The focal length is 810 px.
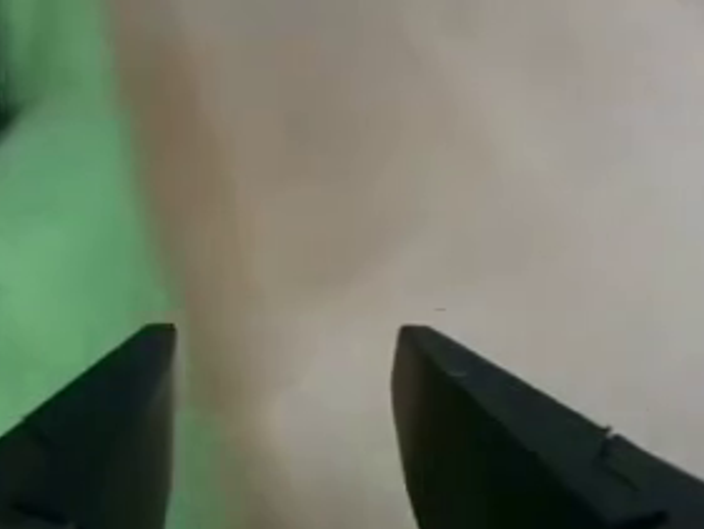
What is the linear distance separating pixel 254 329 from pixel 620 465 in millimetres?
93

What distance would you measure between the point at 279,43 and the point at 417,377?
10.9 cm

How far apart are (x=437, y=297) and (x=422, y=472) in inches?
2.39

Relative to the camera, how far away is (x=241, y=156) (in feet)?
0.563

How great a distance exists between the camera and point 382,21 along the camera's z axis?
0.584 feet

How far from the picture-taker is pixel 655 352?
0.144m

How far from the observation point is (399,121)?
0.168 metres

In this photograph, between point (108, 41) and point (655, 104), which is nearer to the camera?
point (655, 104)

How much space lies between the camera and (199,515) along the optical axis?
0.143m

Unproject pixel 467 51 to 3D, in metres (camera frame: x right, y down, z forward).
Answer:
(0.023, -0.044, 0.171)

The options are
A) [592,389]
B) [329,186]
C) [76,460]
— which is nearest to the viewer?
[76,460]

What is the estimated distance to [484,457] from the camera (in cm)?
8.0

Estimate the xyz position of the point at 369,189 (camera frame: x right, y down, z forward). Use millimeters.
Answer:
(3, -15, 164)

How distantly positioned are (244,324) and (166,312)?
1.6cm

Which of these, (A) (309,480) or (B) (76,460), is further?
(A) (309,480)

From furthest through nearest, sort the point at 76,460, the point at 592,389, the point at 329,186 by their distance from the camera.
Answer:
the point at 329,186, the point at 592,389, the point at 76,460

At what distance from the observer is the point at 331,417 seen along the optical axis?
14.8 cm

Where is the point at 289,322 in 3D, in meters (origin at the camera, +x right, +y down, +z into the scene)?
(-0.012, 0.011, 0.156)

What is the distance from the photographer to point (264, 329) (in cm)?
15.6

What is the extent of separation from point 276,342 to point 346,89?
0.185 feet

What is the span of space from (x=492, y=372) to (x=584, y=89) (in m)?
0.088

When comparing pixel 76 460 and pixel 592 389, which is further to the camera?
pixel 592 389

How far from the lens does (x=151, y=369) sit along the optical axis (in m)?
0.088
